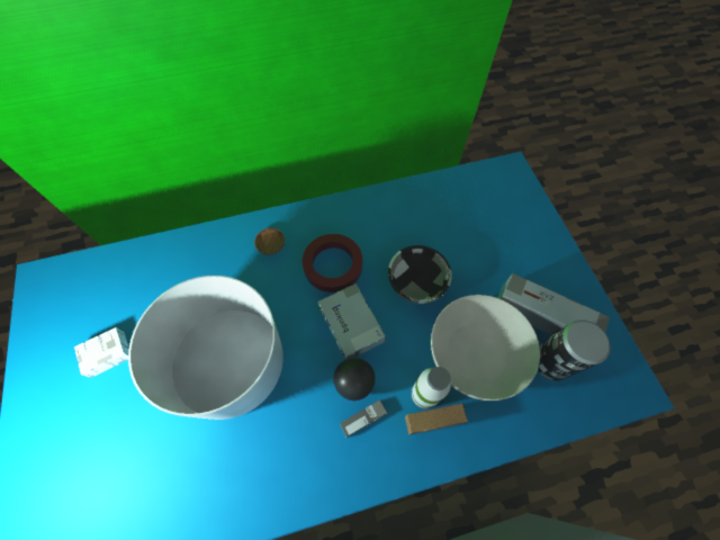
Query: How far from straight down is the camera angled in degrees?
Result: 26
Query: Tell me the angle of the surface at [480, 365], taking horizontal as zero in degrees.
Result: 0
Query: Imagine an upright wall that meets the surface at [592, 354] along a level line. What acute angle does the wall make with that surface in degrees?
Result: 88
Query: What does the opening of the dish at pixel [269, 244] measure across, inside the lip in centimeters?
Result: 5.5
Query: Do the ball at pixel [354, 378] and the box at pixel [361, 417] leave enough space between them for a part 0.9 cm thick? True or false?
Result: True.
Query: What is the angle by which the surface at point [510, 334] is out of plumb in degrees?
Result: 53
